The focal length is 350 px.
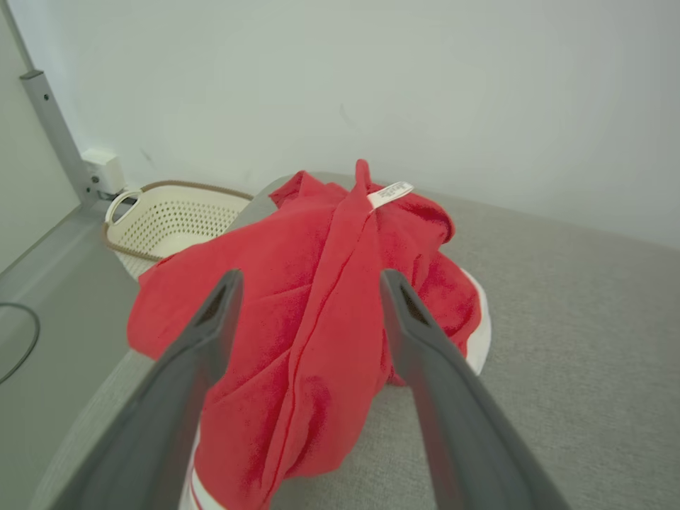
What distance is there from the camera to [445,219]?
290 mm

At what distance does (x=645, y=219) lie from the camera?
1.825 feet

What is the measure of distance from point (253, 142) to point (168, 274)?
481mm

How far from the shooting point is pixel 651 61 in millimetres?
424

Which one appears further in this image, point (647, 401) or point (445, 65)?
point (445, 65)

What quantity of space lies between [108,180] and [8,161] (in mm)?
202

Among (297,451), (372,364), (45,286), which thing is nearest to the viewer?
(297,451)

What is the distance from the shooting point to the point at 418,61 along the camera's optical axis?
0.485 m

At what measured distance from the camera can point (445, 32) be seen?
455 mm

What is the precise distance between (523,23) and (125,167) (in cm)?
81.8

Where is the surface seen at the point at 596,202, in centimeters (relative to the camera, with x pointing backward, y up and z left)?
(-55.8, 8.0, -39.1)

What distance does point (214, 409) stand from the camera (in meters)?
0.164

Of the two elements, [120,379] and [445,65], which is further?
[445,65]

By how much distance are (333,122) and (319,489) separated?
51.4 centimetres

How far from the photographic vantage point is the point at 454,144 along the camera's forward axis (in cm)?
55.1

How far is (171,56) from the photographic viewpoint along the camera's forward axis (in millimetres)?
564

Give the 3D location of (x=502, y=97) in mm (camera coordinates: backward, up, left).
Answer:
(-491, 218, -224)
